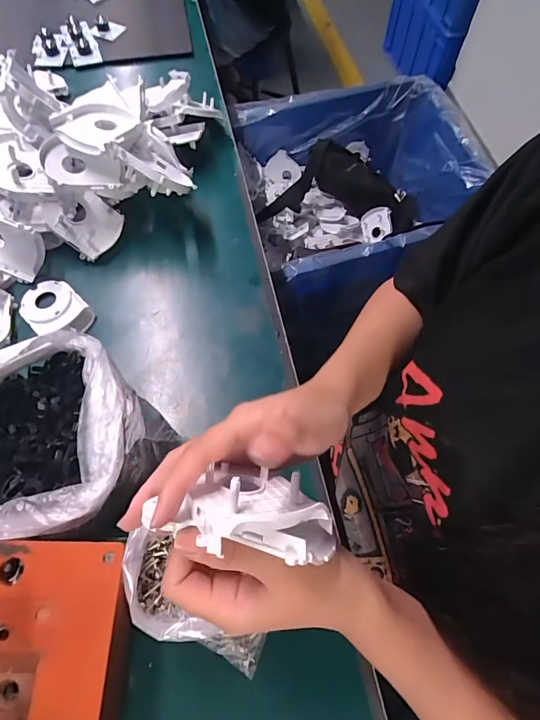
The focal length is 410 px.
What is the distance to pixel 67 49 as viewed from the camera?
0.627 meters

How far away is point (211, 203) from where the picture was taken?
1.675ft

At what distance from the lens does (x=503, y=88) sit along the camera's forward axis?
1263 mm

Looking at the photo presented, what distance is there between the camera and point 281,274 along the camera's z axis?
2.191 feet

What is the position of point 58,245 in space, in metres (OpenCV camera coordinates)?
(-0.253, -0.136, 0.483)

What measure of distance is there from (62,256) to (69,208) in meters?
0.056

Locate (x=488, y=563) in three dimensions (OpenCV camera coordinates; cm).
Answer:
(12.0, 11.2, 22.4)

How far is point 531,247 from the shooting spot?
23.3 cm

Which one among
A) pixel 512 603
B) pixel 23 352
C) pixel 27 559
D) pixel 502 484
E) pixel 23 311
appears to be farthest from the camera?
pixel 23 311

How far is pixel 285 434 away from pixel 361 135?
87.8 cm

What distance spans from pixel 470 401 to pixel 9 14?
0.914 meters

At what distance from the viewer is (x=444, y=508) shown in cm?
26.2

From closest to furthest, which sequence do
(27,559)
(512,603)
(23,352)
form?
(512,603) → (27,559) → (23,352)

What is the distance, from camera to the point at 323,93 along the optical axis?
2.608 ft

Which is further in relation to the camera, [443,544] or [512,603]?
[443,544]

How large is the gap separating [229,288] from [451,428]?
0.304m

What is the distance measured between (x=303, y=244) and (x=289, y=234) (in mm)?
36

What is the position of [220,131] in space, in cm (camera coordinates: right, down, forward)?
(-6.9, -31.7, 56.2)

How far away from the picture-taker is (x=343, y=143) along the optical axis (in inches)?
35.13

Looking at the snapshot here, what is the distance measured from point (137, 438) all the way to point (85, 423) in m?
0.046

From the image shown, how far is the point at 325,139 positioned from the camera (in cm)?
82.8

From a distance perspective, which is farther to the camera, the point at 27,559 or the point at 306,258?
the point at 306,258

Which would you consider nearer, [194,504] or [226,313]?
[194,504]
